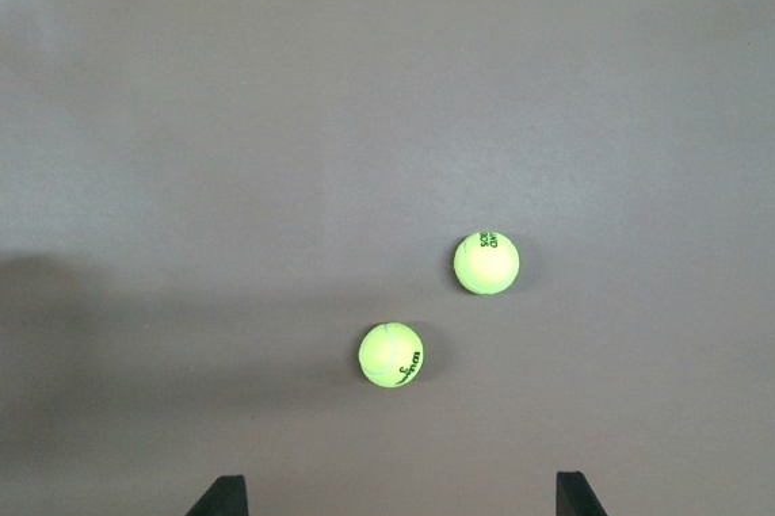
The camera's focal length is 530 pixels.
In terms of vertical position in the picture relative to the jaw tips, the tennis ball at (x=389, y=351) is further up.
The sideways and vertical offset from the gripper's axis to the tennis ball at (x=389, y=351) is 3cm to the left and 4cm down.
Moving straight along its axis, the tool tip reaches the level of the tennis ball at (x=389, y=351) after 37cm.
